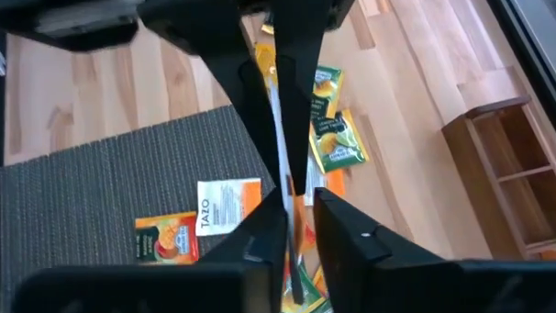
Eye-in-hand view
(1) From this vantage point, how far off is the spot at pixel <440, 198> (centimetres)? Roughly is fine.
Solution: Approximately 37 centimetres
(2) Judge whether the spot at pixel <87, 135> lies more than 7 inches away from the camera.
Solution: Yes
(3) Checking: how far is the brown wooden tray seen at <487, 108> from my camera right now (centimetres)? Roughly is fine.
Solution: Approximately 33 centimetres
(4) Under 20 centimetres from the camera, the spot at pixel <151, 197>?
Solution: No
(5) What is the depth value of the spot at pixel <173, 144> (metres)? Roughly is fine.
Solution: Approximately 0.40 metres
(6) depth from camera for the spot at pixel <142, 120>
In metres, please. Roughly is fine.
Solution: Approximately 0.41 metres
